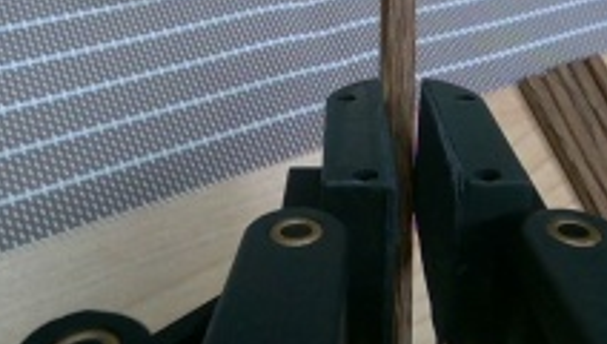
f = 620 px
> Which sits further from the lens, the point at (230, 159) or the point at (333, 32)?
the point at (333, 32)
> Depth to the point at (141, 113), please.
177 mm
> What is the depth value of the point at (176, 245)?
165 mm
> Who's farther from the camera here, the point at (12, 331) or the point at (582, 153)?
the point at (582, 153)
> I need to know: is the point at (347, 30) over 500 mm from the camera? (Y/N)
N
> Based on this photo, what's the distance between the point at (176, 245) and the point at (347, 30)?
92 mm
